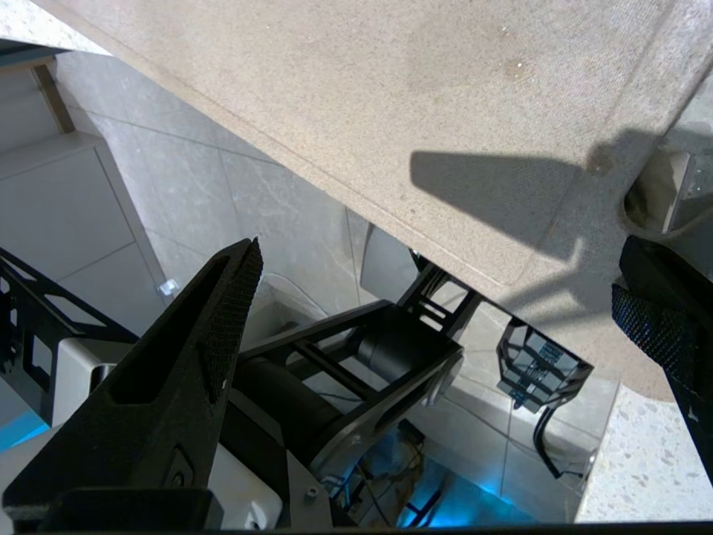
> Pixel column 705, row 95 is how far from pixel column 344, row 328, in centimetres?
68.2
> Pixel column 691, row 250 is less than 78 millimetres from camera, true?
no
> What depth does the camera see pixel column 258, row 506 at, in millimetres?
403
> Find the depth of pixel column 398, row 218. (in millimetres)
171
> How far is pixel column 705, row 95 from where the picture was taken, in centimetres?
9.4
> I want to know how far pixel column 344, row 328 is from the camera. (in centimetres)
75.7
